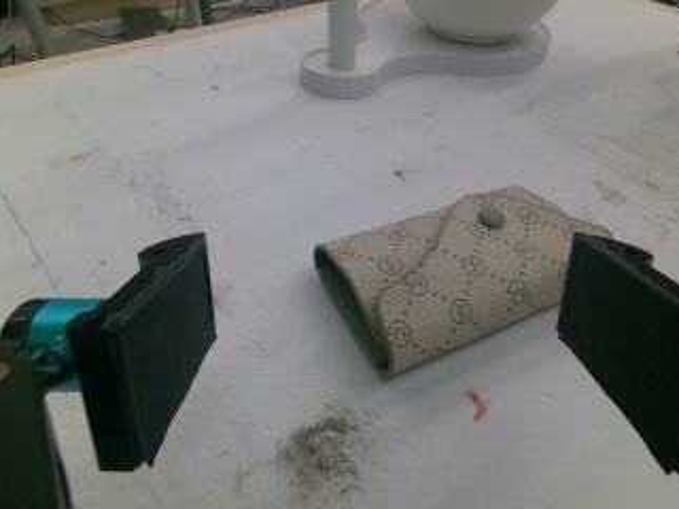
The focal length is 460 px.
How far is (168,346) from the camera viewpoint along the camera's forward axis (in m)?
0.08

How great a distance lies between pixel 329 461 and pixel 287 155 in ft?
0.58

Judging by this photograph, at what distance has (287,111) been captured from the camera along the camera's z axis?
305mm

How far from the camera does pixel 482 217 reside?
179 mm

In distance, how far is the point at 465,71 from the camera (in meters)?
0.36

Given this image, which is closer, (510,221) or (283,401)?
(283,401)

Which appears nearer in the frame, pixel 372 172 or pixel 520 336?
pixel 520 336

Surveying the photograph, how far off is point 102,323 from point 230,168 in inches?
7.71

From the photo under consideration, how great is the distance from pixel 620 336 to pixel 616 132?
0.28m

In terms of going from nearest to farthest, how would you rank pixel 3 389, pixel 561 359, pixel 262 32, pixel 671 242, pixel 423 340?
1. pixel 3 389
2. pixel 423 340
3. pixel 561 359
4. pixel 671 242
5. pixel 262 32

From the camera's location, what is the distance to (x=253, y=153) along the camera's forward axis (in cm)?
26.6

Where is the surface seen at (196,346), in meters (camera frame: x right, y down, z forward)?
(-0.030, 0.020, 0.098)

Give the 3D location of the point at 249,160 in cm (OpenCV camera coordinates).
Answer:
(-5.1, -5.3, 26.1)

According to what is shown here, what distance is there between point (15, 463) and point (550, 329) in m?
0.18

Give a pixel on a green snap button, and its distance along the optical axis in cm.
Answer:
(493, 219), 17.9 cm

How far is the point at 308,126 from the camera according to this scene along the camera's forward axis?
11.50 inches

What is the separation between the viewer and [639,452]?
0.486 feet

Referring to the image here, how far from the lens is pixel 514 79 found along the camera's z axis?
1.189 feet

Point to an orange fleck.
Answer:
[478, 401]
